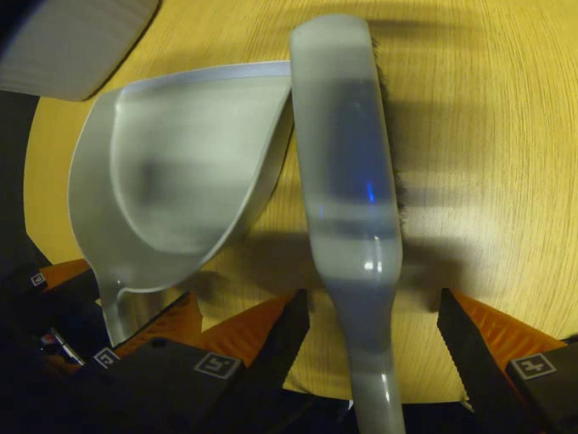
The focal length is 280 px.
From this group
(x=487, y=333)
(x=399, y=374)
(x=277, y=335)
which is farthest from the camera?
(x=399, y=374)

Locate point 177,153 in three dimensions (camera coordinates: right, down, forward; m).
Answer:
(-0.080, -0.046, 0.174)

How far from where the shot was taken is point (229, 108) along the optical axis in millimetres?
156

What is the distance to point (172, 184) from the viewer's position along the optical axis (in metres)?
0.178

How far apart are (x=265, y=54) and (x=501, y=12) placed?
0.532 feet

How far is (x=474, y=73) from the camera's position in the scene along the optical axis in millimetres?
104

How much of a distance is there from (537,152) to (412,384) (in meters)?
0.200

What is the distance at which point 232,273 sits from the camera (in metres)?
0.178

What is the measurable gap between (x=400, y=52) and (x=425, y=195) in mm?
95

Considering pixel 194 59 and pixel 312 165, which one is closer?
pixel 312 165

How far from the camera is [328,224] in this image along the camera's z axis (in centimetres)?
11.0

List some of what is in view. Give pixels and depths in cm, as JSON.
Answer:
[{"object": "small grey plastic broom", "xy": [345, 160], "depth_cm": 10.4}]

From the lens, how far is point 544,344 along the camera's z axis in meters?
0.060

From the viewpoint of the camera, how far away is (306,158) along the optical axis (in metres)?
0.111

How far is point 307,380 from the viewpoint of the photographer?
18.0cm

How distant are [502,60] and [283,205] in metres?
0.165

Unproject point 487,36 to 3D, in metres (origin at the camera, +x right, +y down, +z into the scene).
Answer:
(0.108, -0.123, 0.094)

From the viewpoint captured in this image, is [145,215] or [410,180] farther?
[145,215]
